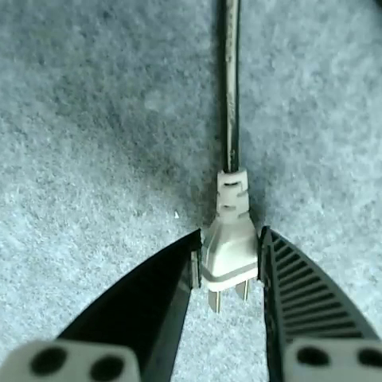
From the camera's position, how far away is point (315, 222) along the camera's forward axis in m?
0.115

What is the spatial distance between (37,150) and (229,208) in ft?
0.275

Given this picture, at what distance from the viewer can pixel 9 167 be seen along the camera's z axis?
16.2cm

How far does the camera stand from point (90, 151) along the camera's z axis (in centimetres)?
13.9

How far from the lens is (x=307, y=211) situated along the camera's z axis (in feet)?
0.375

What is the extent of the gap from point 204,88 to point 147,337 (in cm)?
7.0

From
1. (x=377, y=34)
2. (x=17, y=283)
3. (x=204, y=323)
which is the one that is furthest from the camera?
(x=17, y=283)

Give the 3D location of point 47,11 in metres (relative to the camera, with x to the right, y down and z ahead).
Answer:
(-0.045, -0.056, 0.116)

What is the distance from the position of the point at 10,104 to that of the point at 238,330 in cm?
13.1

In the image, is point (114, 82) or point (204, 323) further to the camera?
point (204, 323)

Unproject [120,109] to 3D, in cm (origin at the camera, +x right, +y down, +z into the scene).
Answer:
(-2.4, -2.8, 12.4)

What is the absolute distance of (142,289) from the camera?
99 mm

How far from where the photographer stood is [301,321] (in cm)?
8.3

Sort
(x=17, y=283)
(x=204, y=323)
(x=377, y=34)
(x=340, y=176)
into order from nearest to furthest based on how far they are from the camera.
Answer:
1. (x=377, y=34)
2. (x=340, y=176)
3. (x=204, y=323)
4. (x=17, y=283)

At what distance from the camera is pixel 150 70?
0.112 m

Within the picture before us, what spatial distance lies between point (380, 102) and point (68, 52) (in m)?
0.096

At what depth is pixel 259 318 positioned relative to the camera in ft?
0.487

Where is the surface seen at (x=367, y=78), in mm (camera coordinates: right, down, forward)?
(44, -28, 88)

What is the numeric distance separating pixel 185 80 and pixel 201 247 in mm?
56

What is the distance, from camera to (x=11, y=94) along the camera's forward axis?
140mm

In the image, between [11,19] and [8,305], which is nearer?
[11,19]

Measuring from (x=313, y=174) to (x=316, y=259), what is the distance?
0.109ft

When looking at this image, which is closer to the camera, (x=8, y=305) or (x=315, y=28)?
(x=315, y=28)
